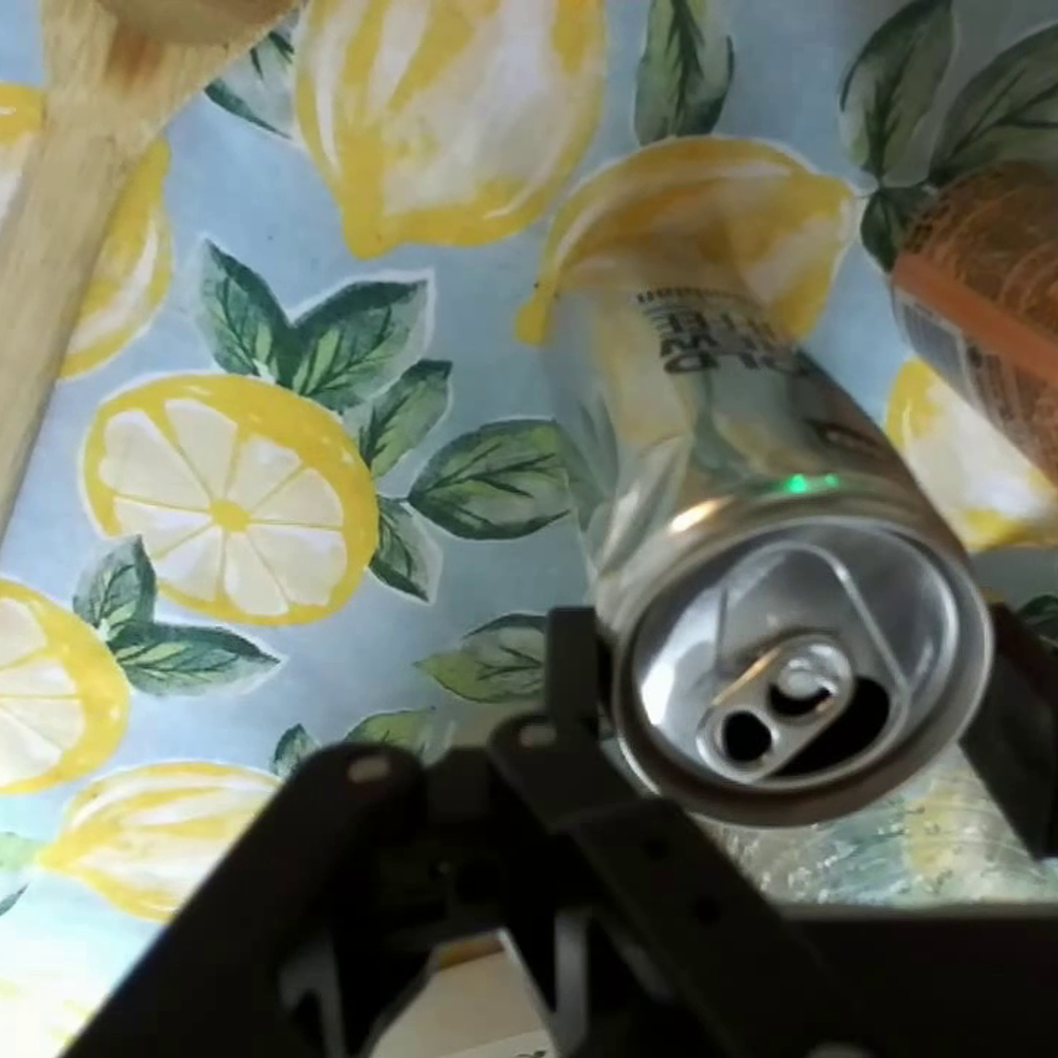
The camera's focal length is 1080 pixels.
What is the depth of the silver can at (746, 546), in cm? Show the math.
Real size ≈ 5.0 cm
Endpoints: (591, 574), (936, 513)
Size in pixels = √((936 - 591)² + (574 - 513)²) = 350 px
Depth = focal length × real size / size in pixels = 1080 × 5.0 / 350 = 15.4 cm
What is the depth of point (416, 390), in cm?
28.4
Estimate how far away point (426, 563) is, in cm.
30.9
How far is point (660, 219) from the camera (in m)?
0.268
